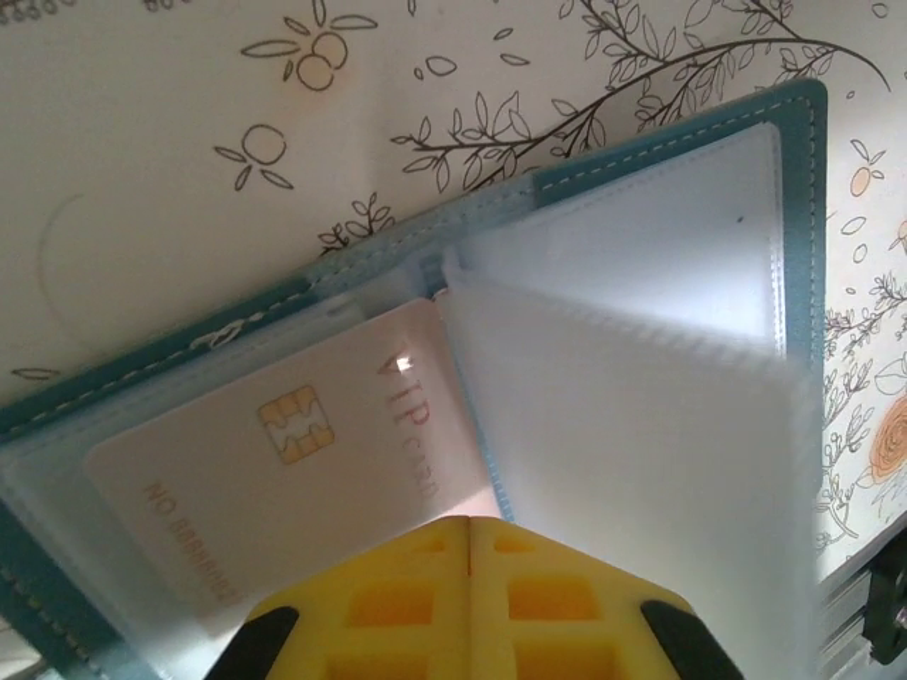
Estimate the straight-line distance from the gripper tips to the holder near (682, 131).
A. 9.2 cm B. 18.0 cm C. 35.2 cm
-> A. 9.2 cm
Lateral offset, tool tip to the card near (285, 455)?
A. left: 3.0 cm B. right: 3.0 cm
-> A. left: 3.0 cm
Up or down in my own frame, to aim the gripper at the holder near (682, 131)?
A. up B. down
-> A. up
